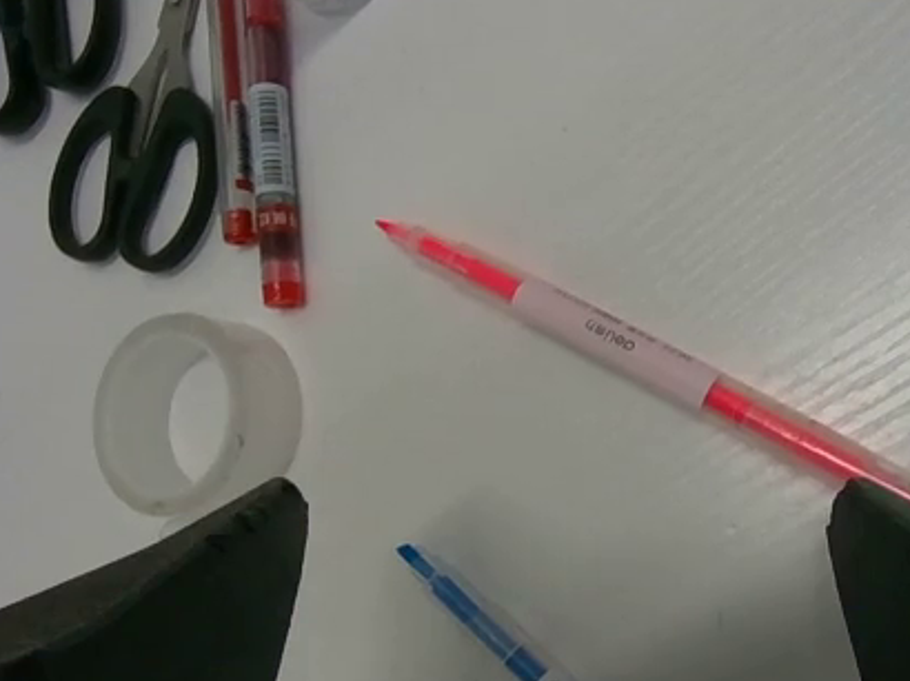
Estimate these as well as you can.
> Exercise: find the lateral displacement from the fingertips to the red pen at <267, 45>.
From here, 0.077 meters to the left.
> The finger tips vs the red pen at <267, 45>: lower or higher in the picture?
In the picture, the finger tips appear lower than the red pen at <267, 45>.
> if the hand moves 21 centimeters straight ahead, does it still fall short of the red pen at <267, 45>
nope
